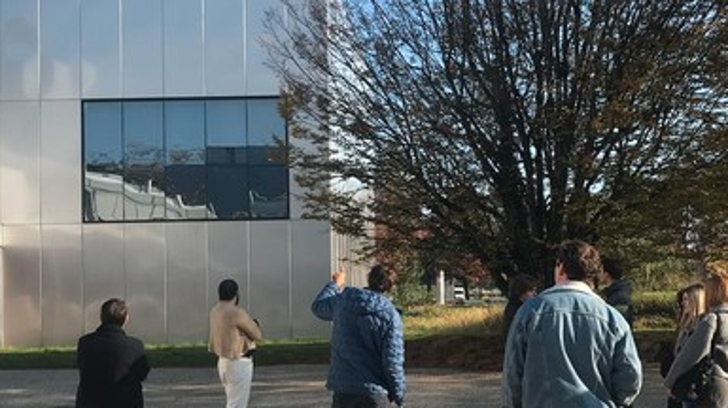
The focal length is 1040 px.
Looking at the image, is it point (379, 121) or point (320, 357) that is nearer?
point (379, 121)

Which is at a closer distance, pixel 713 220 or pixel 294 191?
pixel 713 220

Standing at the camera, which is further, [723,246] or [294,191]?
[294,191]

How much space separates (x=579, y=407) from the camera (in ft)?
15.2

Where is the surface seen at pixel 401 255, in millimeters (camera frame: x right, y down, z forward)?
(699, 955, 19044)

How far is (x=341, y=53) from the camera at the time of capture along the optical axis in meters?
17.9

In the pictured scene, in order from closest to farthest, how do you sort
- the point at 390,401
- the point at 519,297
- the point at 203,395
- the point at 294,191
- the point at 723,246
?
the point at 390,401 < the point at 519,297 < the point at 203,395 < the point at 723,246 < the point at 294,191

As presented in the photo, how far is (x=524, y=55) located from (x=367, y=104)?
8.98 feet

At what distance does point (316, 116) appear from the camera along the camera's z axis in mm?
18097

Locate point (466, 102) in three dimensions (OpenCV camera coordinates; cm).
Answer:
(164, -161, 1667)

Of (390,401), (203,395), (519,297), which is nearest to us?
(390,401)

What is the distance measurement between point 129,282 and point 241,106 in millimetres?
5570

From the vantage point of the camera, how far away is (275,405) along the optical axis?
1433cm

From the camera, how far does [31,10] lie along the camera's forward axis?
2851cm

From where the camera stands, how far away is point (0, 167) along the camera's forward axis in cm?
2861

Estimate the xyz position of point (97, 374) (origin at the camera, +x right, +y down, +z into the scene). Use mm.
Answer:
(-1669, 1076, 6592)

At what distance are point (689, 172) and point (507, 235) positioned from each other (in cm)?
312

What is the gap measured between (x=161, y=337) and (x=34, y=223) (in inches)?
182

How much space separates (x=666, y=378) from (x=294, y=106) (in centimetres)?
1191

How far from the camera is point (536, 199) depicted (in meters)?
17.2

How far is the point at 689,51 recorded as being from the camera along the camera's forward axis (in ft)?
52.9

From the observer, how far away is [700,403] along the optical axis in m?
6.73

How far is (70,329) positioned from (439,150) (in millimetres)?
15223
